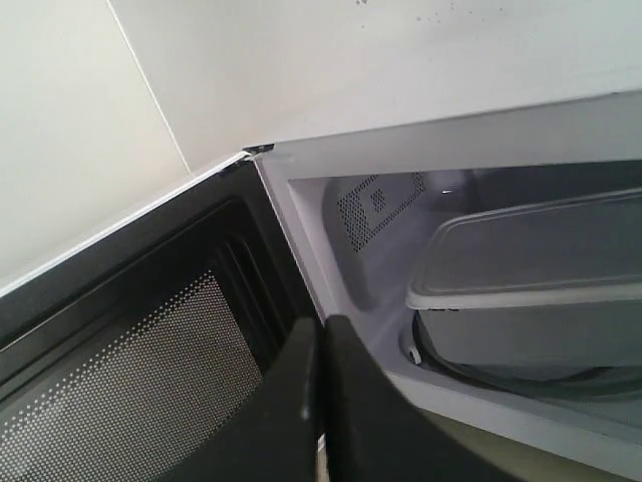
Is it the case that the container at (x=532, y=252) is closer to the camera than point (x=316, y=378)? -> No
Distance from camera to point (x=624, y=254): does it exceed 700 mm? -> No
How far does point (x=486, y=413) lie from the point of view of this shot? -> 345 mm
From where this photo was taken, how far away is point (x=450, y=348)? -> 360 mm
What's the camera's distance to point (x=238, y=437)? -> 69 mm
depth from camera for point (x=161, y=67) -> 833 mm
